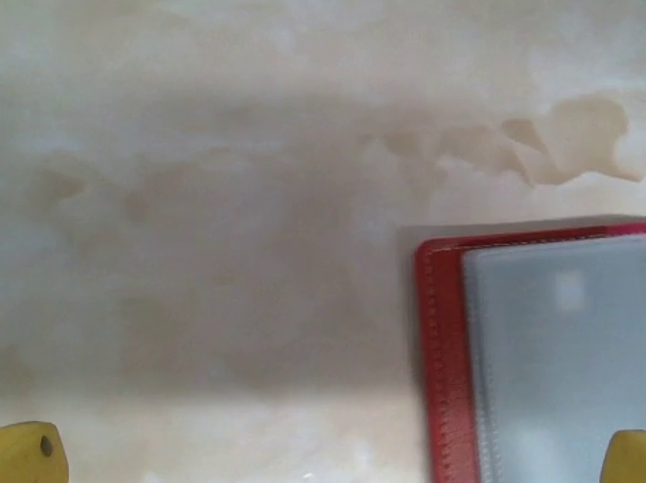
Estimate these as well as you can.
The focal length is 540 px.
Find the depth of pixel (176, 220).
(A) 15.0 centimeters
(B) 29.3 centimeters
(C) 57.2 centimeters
(A)
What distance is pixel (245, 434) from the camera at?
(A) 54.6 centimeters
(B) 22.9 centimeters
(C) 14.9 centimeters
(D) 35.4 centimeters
(C)
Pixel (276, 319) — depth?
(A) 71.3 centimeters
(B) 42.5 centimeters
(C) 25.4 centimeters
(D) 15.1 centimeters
(D)
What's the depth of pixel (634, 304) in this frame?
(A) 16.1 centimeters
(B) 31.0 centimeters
(A)
